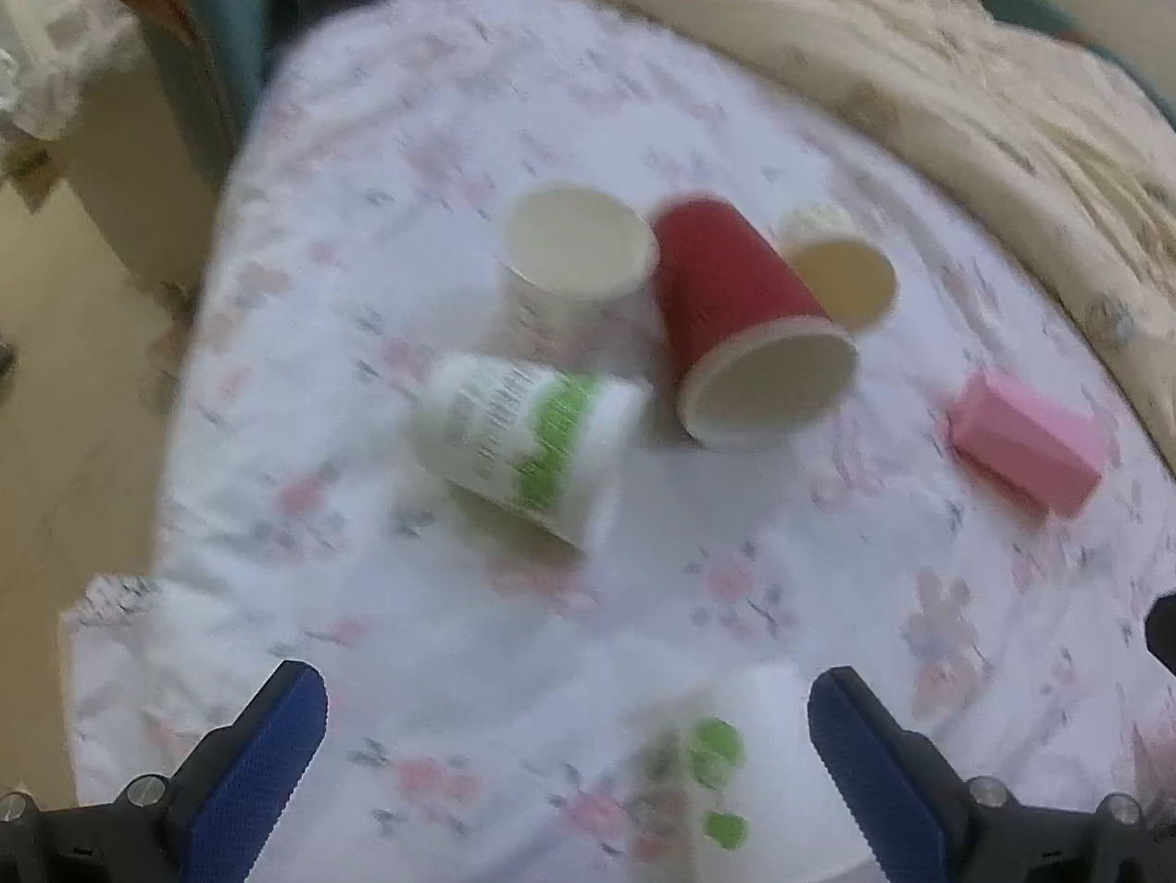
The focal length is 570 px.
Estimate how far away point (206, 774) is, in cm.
6.7
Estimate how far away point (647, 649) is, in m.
0.24
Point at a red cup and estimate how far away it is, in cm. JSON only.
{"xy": [748, 320], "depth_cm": 21.4}
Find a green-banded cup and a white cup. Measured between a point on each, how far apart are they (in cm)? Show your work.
Green-banded cup: at (526, 435), depth ≈ 20.5 cm
White cup: at (577, 269), depth ≈ 22.5 cm
Gap in the image plane ≈ 7.7 cm
Depth gap = 22.5 - 20.5 = 2.0 cm
Distance = √(gap in the image plane² + depth gap²) = √(7.7² + 2.0²) = 8.0 cm
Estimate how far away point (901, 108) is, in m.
0.35
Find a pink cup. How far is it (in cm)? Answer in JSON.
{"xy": [1026, 445], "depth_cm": 24.8}
